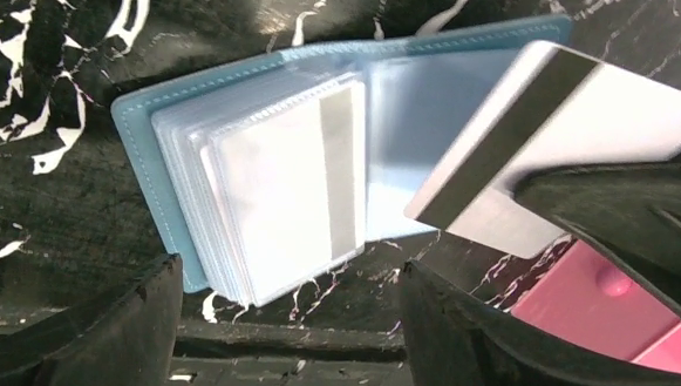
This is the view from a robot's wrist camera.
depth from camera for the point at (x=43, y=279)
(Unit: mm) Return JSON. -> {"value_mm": 192}
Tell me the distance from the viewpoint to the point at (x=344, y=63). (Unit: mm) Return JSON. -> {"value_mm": 171}
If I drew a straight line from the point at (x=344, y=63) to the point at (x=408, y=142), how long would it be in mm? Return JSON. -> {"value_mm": 44}
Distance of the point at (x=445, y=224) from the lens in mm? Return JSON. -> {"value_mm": 191}
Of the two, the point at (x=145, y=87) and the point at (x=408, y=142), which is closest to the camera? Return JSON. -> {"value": "point at (x=145, y=87)"}
